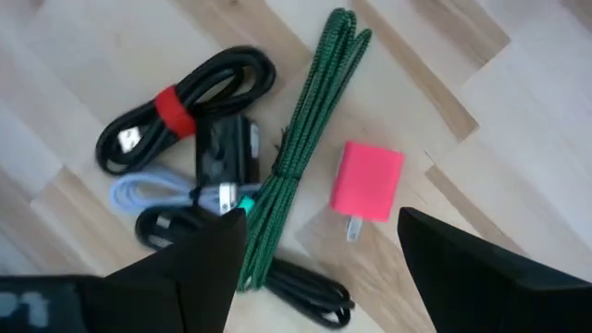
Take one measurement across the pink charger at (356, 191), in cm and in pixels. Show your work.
Physical span: about 3.3 cm
Edges: (333, 185), (393, 201)
Span in the image = sqrt((393 - 333)^2 + (201 - 185)^2) = 62 px
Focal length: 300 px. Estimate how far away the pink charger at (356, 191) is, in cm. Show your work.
Depth = focal length * physical span / span in the image = 300 * 3.3 / 62 = 16.0 cm
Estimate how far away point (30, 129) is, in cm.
21.1
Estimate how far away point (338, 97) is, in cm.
17.7
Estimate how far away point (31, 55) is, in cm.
20.3
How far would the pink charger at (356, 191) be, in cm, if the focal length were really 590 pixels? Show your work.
Depth = focal length * physical span / span in the image = 590 * 3.3 / 62 = 31.4 cm
